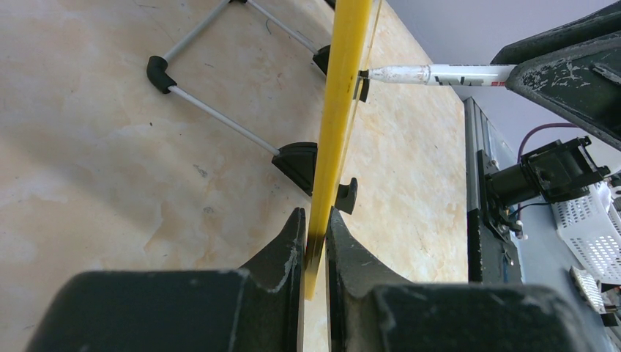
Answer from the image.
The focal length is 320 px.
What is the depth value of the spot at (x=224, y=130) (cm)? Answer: 22 centimetres.
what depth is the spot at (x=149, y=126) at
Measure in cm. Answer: 19 centimetres.
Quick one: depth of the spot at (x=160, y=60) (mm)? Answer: 206 millimetres.
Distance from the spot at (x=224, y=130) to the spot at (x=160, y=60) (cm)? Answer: 6 centimetres.
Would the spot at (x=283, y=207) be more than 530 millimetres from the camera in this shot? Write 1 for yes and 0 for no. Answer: 0
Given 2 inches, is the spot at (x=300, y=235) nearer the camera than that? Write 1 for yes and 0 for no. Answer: 0
